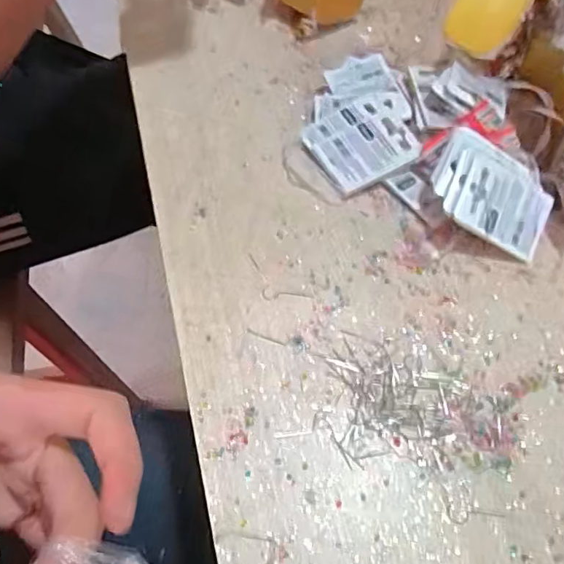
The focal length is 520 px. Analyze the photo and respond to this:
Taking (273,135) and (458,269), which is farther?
(273,135)

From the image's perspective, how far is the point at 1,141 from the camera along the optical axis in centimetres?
49.4

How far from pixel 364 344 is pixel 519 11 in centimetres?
24.5

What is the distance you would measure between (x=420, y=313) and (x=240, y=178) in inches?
5.72

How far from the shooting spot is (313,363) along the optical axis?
277 mm

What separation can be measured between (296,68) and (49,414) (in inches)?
12.81

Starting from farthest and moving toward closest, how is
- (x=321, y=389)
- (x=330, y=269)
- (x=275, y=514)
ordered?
(x=330, y=269) > (x=321, y=389) > (x=275, y=514)

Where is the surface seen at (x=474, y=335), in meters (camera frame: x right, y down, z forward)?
(0.105, 0.031, 0.294)

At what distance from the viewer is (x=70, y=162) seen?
51.0 centimetres

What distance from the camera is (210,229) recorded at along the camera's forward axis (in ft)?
1.05

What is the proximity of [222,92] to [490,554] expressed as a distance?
33.4 centimetres

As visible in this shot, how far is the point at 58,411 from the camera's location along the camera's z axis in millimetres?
172

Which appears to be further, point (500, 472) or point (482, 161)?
point (482, 161)

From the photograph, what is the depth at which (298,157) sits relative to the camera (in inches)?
13.93

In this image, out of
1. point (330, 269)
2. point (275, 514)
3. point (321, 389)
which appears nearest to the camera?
point (275, 514)

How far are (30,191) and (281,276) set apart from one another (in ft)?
1.14

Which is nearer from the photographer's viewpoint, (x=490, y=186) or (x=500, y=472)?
(x=500, y=472)

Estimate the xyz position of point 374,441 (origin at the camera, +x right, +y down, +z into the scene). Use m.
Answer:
(0.045, 0.080, 0.256)

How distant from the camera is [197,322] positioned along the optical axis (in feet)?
0.93

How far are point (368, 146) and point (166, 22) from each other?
0.22m

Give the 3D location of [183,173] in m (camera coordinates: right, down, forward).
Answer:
(-0.067, -0.071, 0.343)

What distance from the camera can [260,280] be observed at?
303mm

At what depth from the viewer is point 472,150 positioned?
32.1 centimetres
